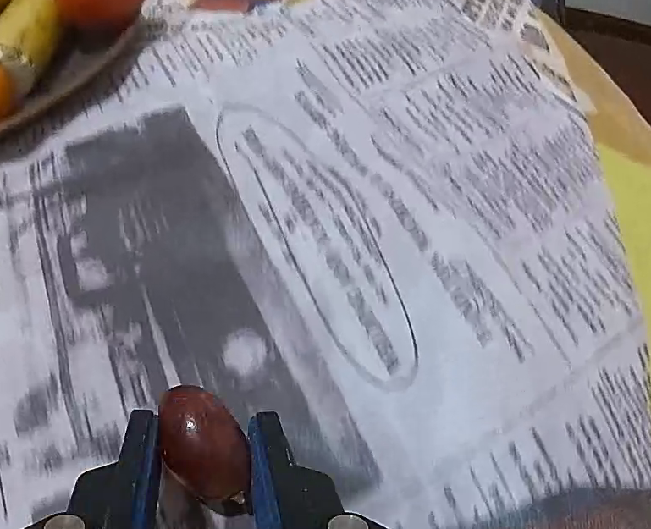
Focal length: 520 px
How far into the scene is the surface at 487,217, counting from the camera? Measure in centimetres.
18.1 centimeters
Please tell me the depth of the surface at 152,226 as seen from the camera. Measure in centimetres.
17.2 centimeters
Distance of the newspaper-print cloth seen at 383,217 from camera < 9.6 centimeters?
no
